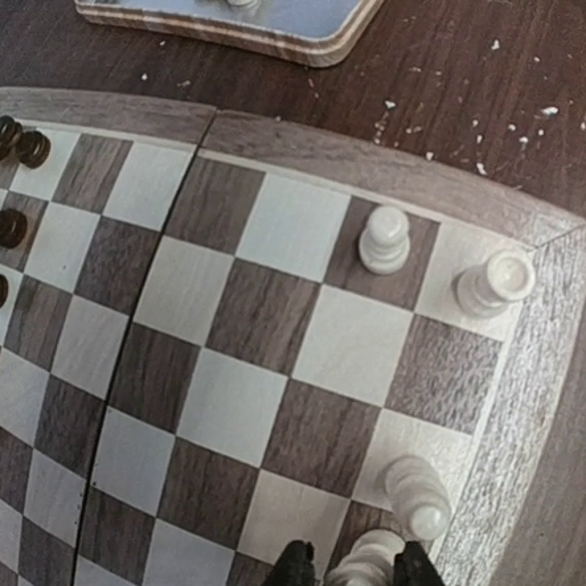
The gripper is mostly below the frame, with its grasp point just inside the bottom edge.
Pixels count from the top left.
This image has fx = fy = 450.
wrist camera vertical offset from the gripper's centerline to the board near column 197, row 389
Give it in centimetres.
up 1.4
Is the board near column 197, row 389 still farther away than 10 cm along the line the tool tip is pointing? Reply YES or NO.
NO.
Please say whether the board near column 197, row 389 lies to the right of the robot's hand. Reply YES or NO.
NO.
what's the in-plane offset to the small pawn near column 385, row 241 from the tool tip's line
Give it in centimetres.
right 0.8 and up 6.1
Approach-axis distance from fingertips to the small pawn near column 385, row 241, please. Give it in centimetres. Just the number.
4.9
